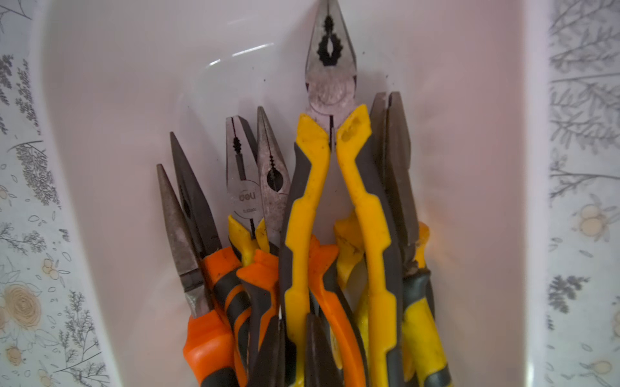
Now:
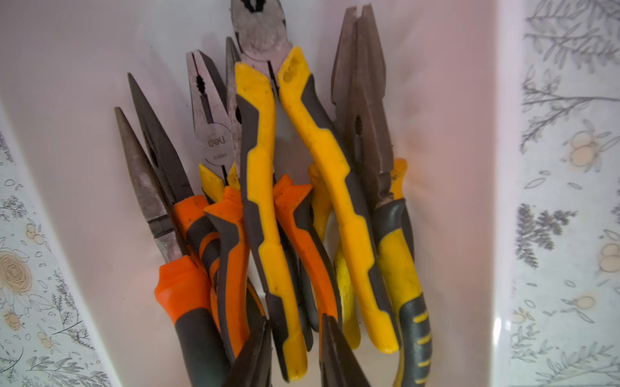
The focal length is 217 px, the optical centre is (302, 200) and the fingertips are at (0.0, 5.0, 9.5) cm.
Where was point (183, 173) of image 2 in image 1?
[213, 225]
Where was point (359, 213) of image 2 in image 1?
[390, 288]
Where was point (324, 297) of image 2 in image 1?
[351, 361]
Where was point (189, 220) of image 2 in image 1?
[218, 274]
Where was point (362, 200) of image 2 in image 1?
[399, 275]
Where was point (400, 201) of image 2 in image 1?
[425, 272]
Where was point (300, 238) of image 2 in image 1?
[328, 300]
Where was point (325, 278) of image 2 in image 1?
[351, 340]
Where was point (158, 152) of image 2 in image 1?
[192, 204]
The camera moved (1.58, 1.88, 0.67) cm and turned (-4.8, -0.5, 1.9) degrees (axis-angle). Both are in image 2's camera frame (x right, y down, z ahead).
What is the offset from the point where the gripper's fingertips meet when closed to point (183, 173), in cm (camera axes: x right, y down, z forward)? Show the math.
Same point in image 1: (213, 225)
Lens distortion: small, but non-square pixels can throw off triangulation
Depth by eye ≈ 12.3 cm
Right of the camera = (x - centre x) × depth / focal length = (183 - 302) × 12.3 / 217 = -6.7 cm
Down from the camera = (y - centre y) × depth / focal length = (173 - 200) × 12.3 / 217 = -1.5 cm
From the fingertips = (right, down, depth) - fingertips = (-6.7, -1.5, 12.3) - (0.0, 5.0, 9.5) = (-6.7, -6.5, 2.8) cm
Between the fingers? no
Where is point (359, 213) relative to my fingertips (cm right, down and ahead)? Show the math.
Same point in image 1: (390, 288)
Lens distortion: small, but non-square pixels can throw off triangulation
Depth by eye ≈ 8.7 cm
Right of the camera = (x - centre x) × depth / focal length = (359 - 302) × 8.7 / 217 = 2.3 cm
Down from the camera = (y - centre y) × depth / focal length = (213 - 200) × 8.7 / 217 = 0.5 cm
From the fingertips = (right, down, depth) - fingertips = (2.3, 0.5, 8.7) - (0.0, 5.0, 9.5) = (2.3, -4.5, -0.8) cm
Between the fingers? no
